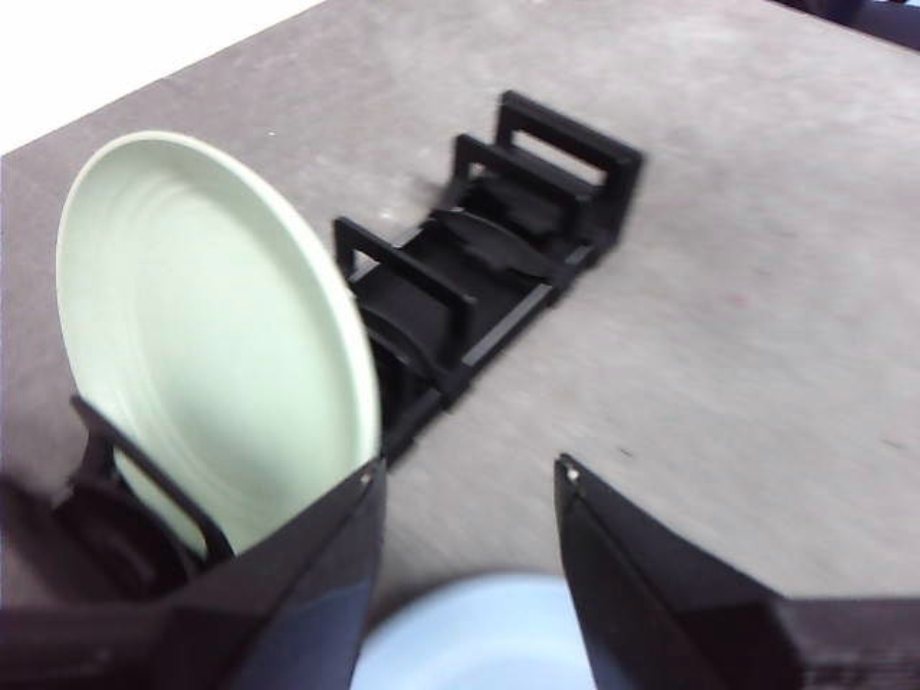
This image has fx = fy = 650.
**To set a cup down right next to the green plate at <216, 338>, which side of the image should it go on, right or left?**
Left

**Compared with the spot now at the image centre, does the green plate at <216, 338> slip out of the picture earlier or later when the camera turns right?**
Earlier

